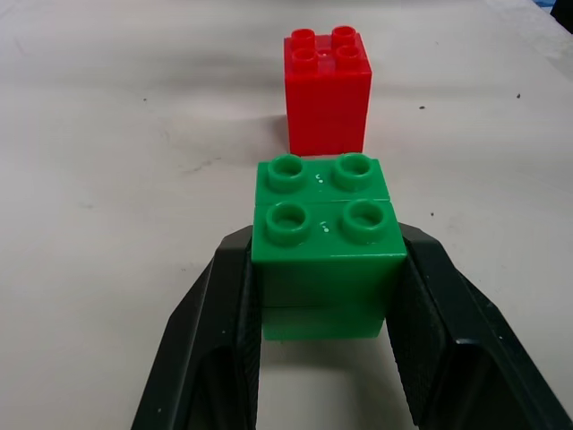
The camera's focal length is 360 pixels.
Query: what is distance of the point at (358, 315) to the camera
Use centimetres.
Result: 8.9 cm.
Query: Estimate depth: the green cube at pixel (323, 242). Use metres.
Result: About 0.075 m from the camera.
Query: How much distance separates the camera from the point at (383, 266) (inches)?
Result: Estimated at 2.9 in.
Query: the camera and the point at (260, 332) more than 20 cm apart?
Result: no
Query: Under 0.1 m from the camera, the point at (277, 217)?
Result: yes
